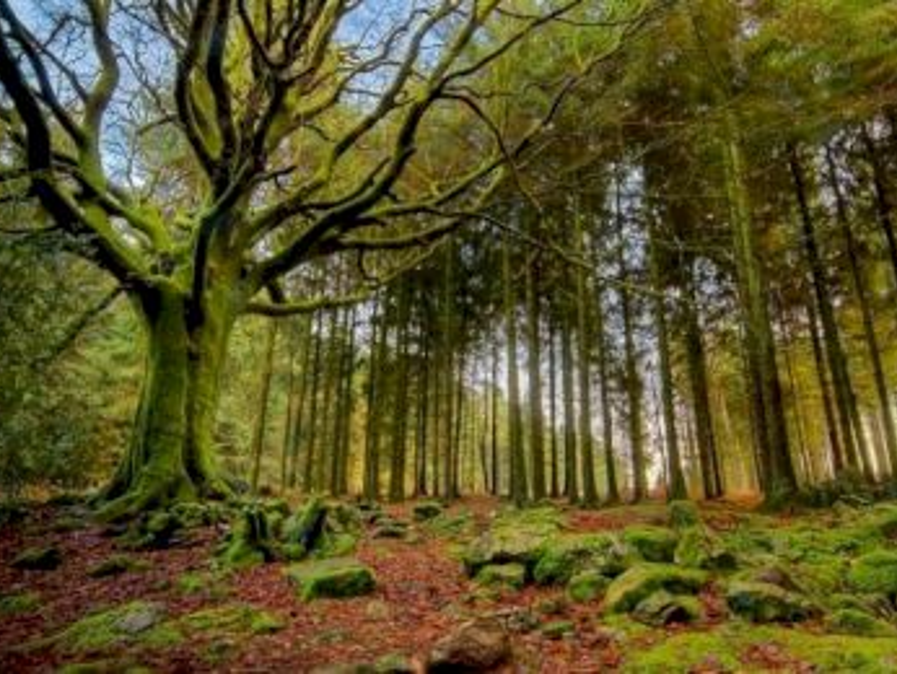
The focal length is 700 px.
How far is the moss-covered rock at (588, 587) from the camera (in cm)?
516.4
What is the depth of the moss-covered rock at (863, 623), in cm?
399.0
